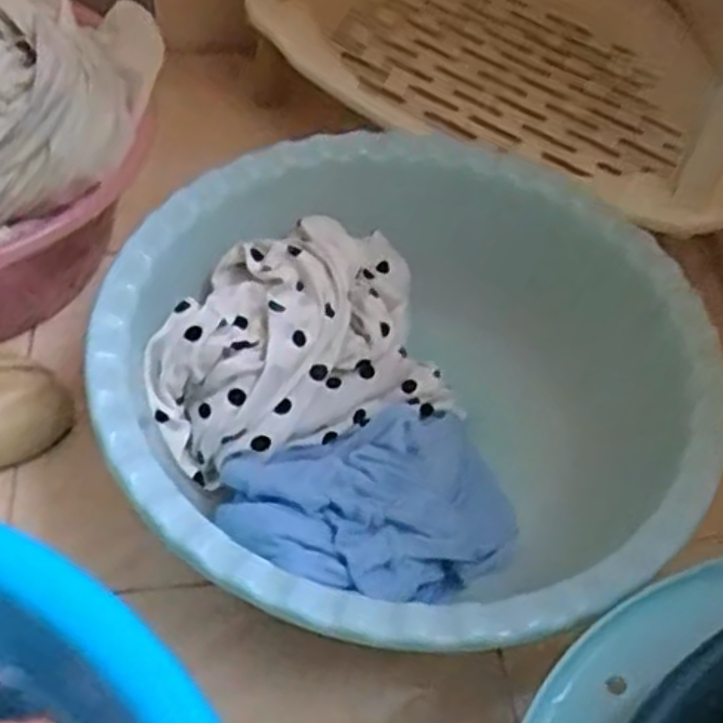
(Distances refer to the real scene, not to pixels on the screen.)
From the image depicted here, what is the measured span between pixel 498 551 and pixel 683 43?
50.6cm

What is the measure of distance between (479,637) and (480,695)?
5.47 inches

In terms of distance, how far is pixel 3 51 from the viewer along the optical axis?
0.561 meters

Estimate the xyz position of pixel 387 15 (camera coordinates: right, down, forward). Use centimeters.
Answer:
(2.4, -31.3, 82.7)

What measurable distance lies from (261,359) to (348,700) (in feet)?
0.684

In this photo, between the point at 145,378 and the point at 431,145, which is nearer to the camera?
the point at 145,378

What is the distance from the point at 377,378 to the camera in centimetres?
61.5

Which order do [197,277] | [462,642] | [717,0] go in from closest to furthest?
[462,642] < [197,277] < [717,0]

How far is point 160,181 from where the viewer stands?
3.092 ft

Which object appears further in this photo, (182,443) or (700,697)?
(182,443)

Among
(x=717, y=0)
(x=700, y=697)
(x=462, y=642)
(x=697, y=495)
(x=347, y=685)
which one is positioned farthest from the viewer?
(x=717, y=0)

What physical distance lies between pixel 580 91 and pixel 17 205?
1.646 feet

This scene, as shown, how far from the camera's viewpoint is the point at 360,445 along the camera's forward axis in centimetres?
55.0

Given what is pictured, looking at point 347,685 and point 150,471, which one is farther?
point 347,685

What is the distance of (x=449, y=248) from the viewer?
0.669m

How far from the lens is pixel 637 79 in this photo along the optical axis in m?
0.823

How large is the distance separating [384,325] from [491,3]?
441 mm

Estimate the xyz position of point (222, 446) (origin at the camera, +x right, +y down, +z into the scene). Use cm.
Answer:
(-8.5, 5.2, 56.6)

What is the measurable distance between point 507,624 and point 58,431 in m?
0.344

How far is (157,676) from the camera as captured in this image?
367 millimetres

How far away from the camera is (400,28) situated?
83.8cm

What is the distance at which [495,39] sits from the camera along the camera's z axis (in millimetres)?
859

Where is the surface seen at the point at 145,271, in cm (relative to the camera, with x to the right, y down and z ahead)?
(-13.8, -5.7, 59.0)
